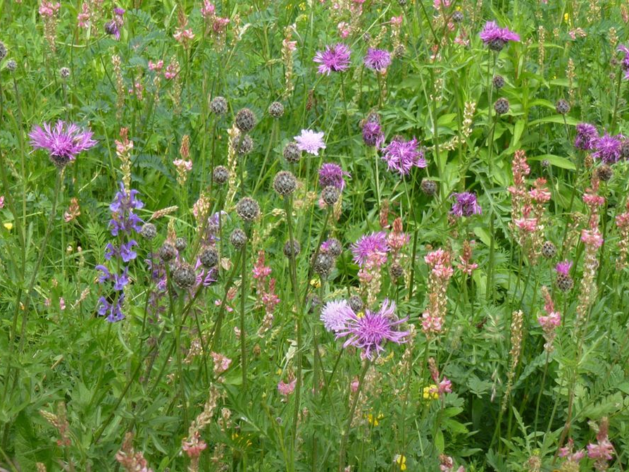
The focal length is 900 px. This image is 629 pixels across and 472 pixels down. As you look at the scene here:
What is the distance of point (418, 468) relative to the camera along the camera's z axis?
2.09m

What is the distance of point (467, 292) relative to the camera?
2844mm

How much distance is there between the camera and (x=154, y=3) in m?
4.70

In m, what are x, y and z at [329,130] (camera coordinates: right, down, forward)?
(0.06, -0.39, 3.36)

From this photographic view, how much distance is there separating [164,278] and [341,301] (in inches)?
18.4

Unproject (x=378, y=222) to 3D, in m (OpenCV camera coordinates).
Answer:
(0.24, -0.05, 3.33)

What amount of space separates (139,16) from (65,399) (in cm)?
193

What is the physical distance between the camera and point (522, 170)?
252 cm

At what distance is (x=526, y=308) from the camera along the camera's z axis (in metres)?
2.67

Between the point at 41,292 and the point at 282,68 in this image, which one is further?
the point at 282,68

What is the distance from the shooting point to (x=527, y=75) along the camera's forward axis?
12.3ft

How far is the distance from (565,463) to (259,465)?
745mm

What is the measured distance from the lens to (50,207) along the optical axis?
3.13 meters

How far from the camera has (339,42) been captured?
3.79 metres

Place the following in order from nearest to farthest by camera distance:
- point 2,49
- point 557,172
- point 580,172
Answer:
point 2,49 < point 580,172 < point 557,172

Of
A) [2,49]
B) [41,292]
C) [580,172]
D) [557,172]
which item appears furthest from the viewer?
[557,172]

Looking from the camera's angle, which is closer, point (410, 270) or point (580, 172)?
point (410, 270)

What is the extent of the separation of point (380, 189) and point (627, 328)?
3.16 feet

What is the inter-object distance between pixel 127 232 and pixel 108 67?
65.1 inches

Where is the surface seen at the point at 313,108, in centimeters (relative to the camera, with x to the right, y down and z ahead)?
(-1, -53, 374)

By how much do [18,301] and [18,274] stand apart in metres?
0.17

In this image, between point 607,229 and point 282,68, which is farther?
point 282,68

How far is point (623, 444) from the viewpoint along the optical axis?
2.37 m
